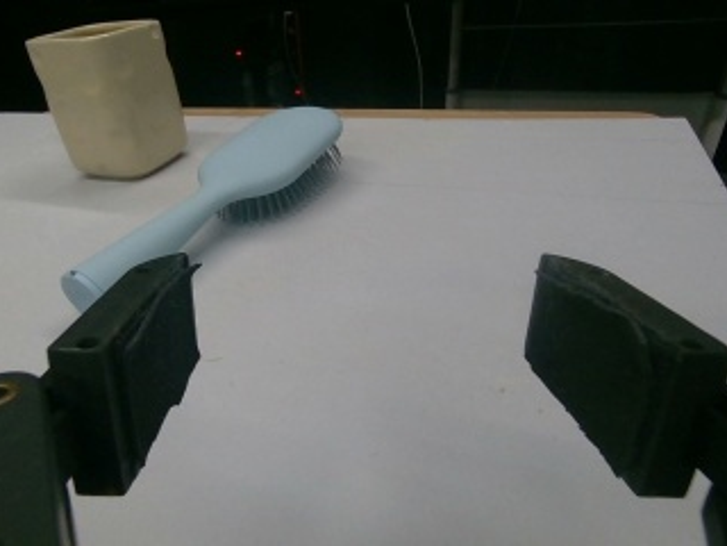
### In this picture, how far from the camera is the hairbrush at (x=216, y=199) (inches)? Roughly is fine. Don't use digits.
Eleven inches.

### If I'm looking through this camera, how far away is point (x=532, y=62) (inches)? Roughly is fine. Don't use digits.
Sixty-one inches.

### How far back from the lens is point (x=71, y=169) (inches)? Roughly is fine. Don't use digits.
Sixteen inches.

